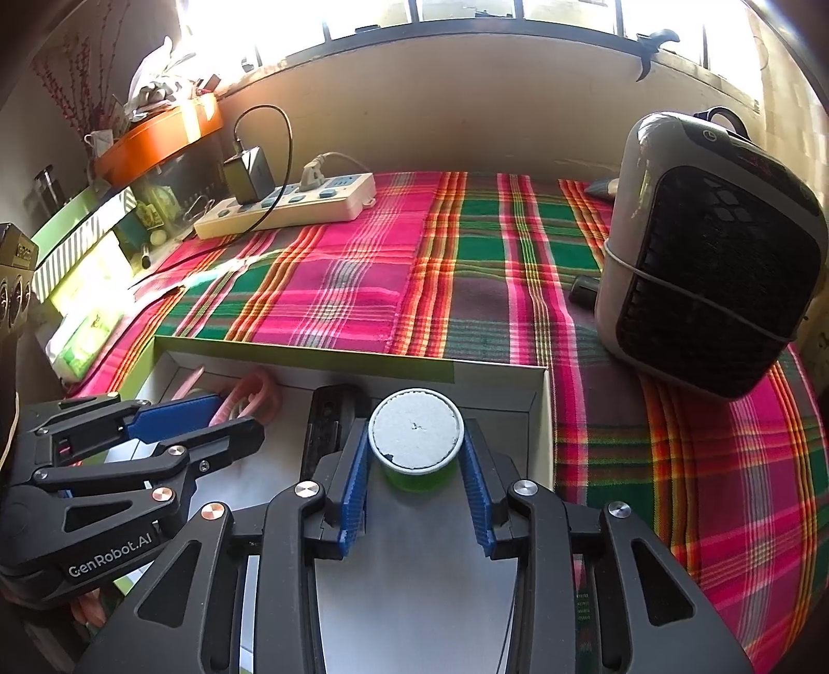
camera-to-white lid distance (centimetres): 11
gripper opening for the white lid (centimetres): 3
